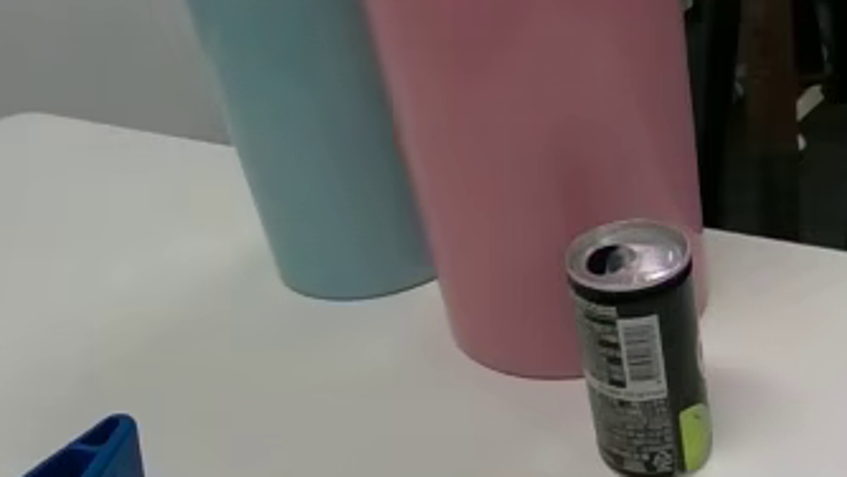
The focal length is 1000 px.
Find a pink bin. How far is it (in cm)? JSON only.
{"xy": [528, 74], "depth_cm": 43.6}
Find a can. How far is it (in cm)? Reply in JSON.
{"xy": [635, 305], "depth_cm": 39.4}
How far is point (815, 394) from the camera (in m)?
0.465
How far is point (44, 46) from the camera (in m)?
1.632
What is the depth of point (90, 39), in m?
1.697
